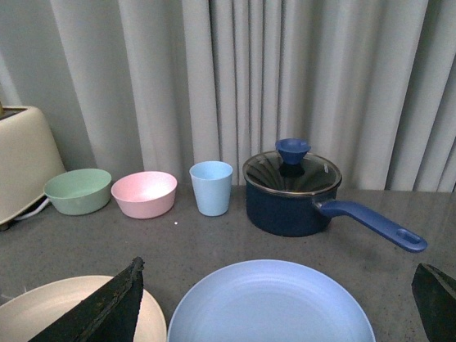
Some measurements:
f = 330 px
Query: If the camera-carrying gripper advances 5 in, do the fingertips stop short of the point even with the long handle? (Y/N)
Result: Y
Query: Which way in the frame, right or left, does the long handle need to be nudged to align with the gripper?
Result: left
Query: To get the light blue plate at 261,326 over to the long handle, would it have to go right or left in the image?
Result: right
Query: After a forward step of 4.7 in, would the gripper's fingertips sit short of the light blue plate at 261,326? (Y/N)
Result: Y
Query: To get the light blue plate at 261,326 to the long handle, which way does it have to go in the frame: down or up?
Result: up
